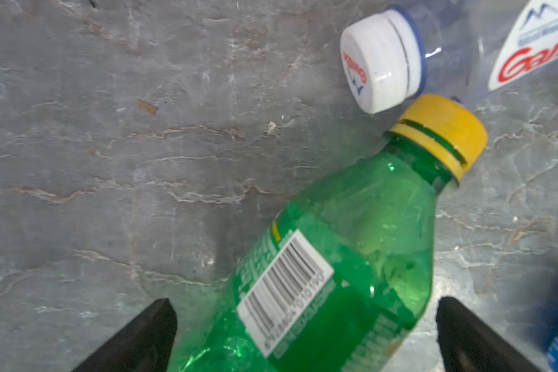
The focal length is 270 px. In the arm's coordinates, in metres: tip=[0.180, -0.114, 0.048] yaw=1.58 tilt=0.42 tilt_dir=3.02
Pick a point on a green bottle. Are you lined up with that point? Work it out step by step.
Green bottle: at (325, 301)
Going straight down, the gripper lands at: (297, 317)
Gap right in the picture ≈ 0.006 m
Gap up in the picture ≈ 0.016 m
Picture right, in the arm's axes = (cos(yaw), sin(yaw)) = (cos(1.58), sin(1.58)) = (-0.009, 1.000)
Picture up, in the arm's axes = (-sin(yaw), cos(yaw)) = (-1.000, -0.009)
Move = gap right × picture right + gap up × picture up = 0.006 × (-0.009, 1.000) + 0.016 × (-1.000, -0.009) = (-0.016, 0.006) m
Goal = tip + move = (0.180, -0.114) + (-0.016, 0.006) = (0.164, -0.108) m
Distance to move = √((-0.016)² + 0.006²) = 0.017 m
Lined up (within 0.02 m)? 0.017 < 0.02, so yes
